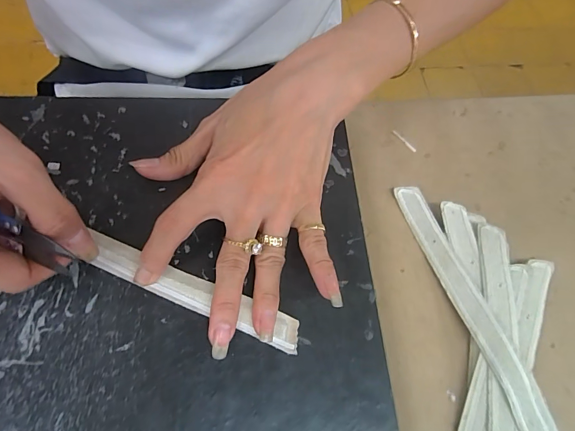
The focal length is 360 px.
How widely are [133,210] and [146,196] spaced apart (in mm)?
12

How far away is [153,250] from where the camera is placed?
0.637 ft

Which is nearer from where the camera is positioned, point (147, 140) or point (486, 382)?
point (486, 382)

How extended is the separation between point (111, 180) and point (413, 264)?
0.209 m

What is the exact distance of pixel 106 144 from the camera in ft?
0.792

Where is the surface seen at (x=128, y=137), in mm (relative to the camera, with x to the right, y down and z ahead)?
(-110, -54, 245)

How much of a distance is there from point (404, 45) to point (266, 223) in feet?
0.480

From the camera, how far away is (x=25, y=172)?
16.5cm

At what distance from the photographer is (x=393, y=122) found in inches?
11.77

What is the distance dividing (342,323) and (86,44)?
0.266 m

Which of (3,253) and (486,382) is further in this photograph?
(486,382)

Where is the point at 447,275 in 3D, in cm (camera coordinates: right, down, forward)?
(10.6, 4.0, 24.6)

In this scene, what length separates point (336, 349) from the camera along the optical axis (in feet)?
0.669

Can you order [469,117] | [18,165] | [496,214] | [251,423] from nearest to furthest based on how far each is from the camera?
[18,165] < [251,423] < [496,214] < [469,117]

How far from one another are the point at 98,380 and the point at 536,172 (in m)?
0.339

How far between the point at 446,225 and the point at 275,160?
14.0 centimetres

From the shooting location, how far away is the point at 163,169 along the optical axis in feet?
0.729

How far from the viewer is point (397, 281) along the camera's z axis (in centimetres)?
24.4

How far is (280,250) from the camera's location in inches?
8.14

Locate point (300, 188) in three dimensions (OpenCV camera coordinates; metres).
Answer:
(0.007, -0.015, 0.203)

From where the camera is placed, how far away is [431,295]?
0.246 m

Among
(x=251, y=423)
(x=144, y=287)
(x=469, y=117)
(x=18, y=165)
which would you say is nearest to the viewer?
(x=18, y=165)
